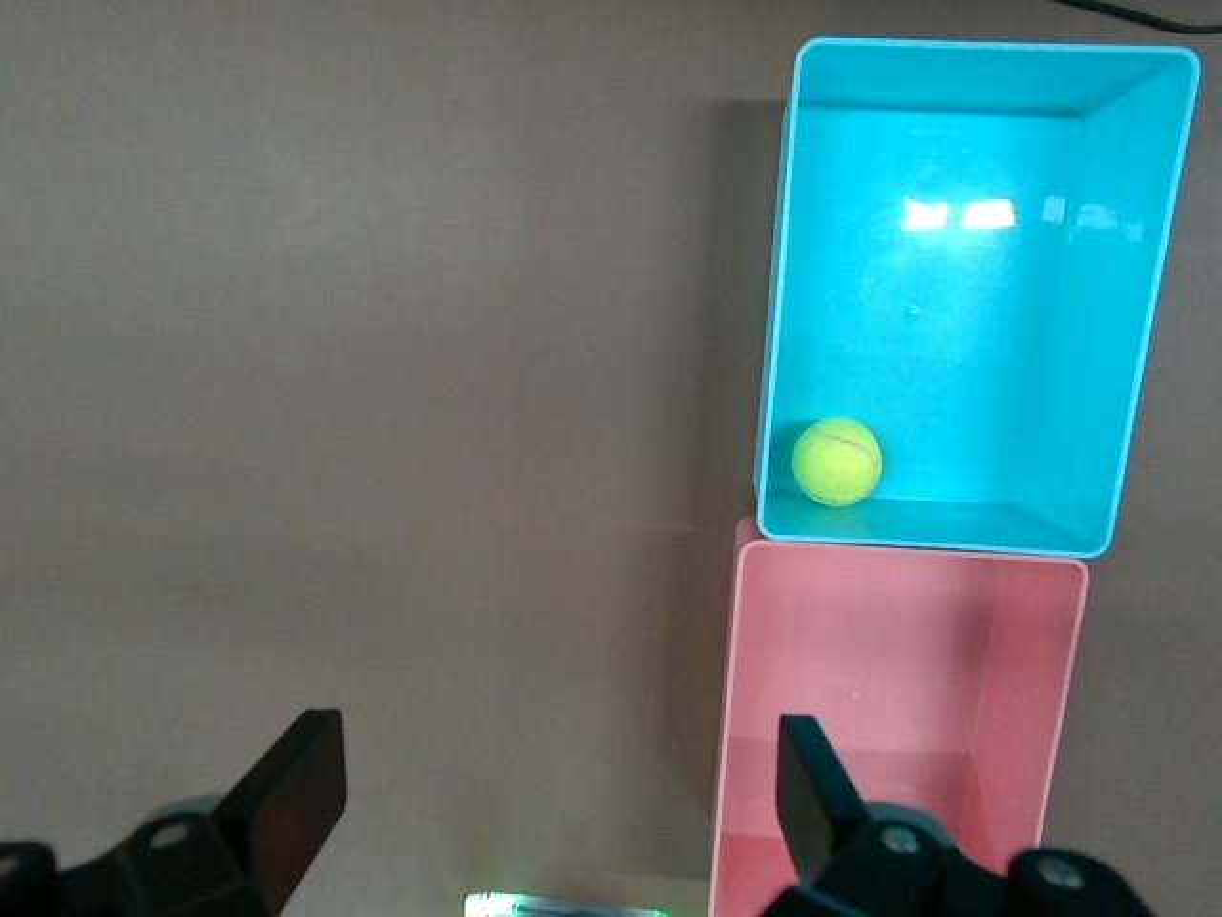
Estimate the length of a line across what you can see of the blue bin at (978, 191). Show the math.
Physical span ≈ 31.8 cm
Edge pixels: (954, 546), (996, 43)
Span in pixels = √((996 - 954)² + (546 - 43)²) = 505 px
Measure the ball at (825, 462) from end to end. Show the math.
Physical span ≈ 6.3 cm
Edge pixels: (793, 462), (881, 462)
Span in pixels = 881 - 793 = 88 px
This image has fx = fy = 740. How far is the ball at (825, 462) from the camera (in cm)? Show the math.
Distance = focal length · physical span / span in pixels = 740 · 6.3 / 88 = 53.0 cm
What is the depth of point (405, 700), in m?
0.657
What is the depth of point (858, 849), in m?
0.103
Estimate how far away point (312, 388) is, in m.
0.604
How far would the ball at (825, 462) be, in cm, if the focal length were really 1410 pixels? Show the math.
Distance = focal length · physical span / span in pixels = 1410 · 6.3 / 88 = 100.9 cm
